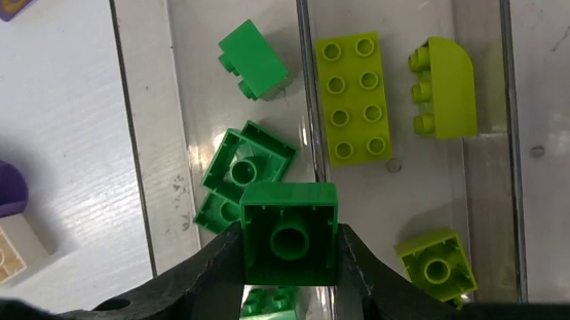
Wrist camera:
Question: A graduated filter darkens the photo progressively toward its top edge. Which of the dark green lego at 289,218 or the small green brick at 250,57 gets darkened more?
a) the dark green lego b) the small green brick
Answer: b

Question: Reading the picture as a north-up map, is the dark green lego at 289,218 further south than the small green brick at 250,57?
a) yes b) no
Answer: a

